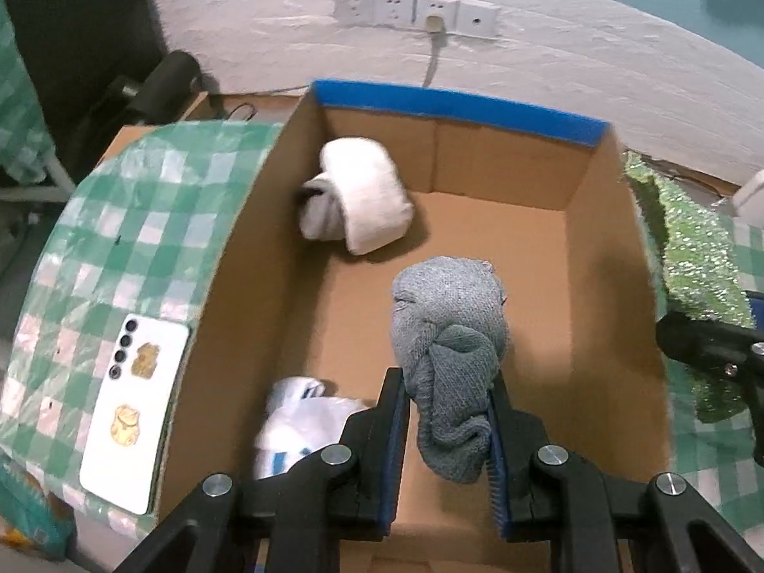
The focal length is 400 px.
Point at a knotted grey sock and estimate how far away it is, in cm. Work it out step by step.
Location: (451, 333)
Edges: (401, 370), (499, 370)
Size in pixels = 499 - 401 = 98 px
Real size ~ 2.8 cm
Distance = focal length * real size / size in pixels = 400 * 2.8 / 98 = 11.4 cm
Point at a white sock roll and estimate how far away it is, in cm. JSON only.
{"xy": [369, 202], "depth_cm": 25.1}
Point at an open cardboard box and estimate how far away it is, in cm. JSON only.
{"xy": [604, 256], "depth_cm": 25.6}
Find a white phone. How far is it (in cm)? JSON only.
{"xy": [135, 404], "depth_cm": 22.9}
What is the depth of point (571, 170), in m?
0.303
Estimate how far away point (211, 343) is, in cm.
17.4
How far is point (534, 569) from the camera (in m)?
0.211
